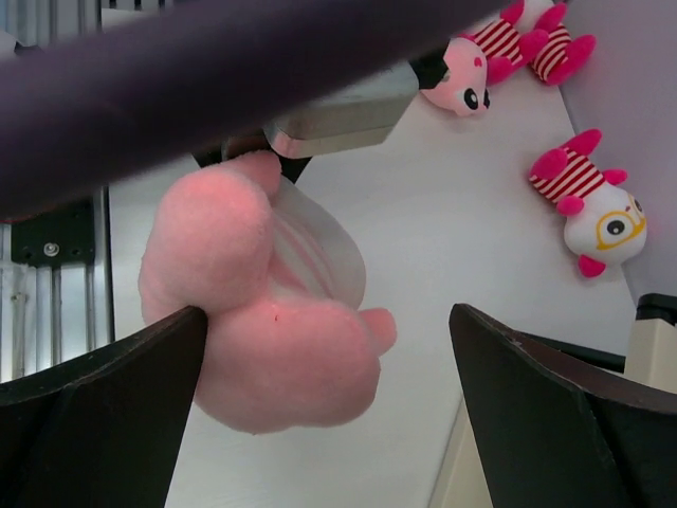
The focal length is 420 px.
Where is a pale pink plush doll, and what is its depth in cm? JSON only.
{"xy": [243, 249], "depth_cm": 12.7}
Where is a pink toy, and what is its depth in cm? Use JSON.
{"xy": [461, 94], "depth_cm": 54.4}
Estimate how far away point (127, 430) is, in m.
0.092
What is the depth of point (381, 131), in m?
0.141
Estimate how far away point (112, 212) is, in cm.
44.0
